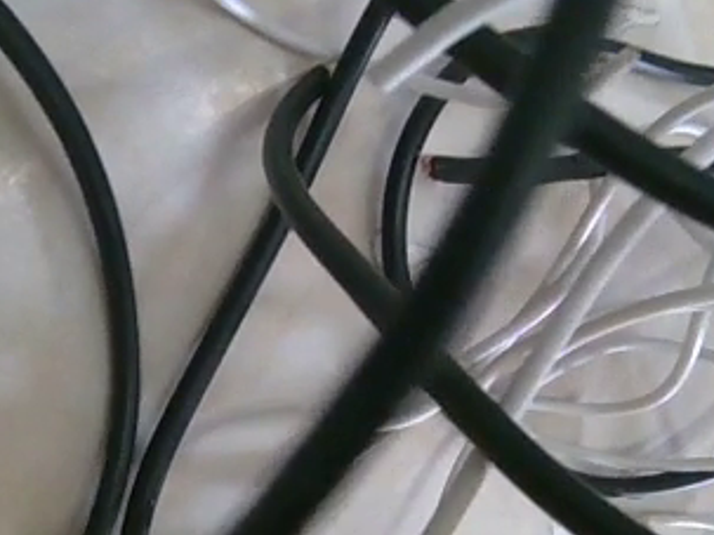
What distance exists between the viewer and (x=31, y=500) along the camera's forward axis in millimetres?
96

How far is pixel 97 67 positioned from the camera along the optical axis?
0.098 m

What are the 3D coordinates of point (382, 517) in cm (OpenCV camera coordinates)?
(0.3, 3.3, 12.4)

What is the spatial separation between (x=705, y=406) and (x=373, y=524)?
69 mm

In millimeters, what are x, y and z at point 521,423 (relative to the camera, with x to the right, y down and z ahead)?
(24, 23, 139)

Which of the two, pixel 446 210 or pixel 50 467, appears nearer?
pixel 50 467

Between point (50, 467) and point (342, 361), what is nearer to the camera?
point (50, 467)

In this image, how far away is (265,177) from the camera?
0.111 metres

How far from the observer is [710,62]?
15.9cm

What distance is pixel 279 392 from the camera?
0.373ft

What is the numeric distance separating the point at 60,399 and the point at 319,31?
0.054m

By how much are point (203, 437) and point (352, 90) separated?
45 mm

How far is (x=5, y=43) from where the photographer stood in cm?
8.9

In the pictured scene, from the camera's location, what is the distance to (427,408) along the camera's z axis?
0.126m

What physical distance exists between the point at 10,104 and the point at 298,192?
31 millimetres

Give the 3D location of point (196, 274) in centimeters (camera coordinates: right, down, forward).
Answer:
(-1.9, 0.1, 10.6)

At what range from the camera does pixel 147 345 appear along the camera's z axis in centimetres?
10.3

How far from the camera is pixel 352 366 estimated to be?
11.7 cm

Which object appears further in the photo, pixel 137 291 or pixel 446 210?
pixel 446 210

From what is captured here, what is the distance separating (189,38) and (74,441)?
47 millimetres

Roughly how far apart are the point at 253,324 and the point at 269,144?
22mm
